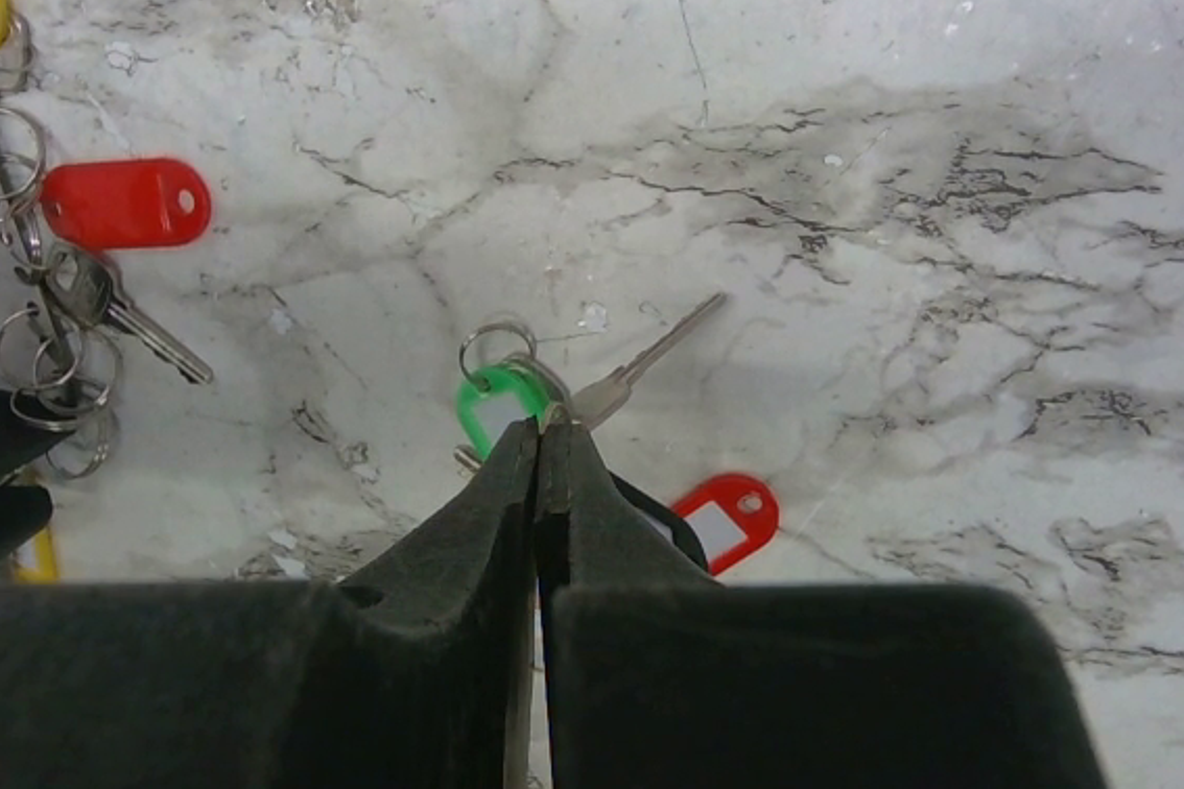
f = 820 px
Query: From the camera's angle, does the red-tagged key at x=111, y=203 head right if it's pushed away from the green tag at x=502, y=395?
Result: no
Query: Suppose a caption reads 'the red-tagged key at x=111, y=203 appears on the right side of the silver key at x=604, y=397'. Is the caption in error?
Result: yes
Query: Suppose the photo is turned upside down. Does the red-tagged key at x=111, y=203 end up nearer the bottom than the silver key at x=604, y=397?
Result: yes
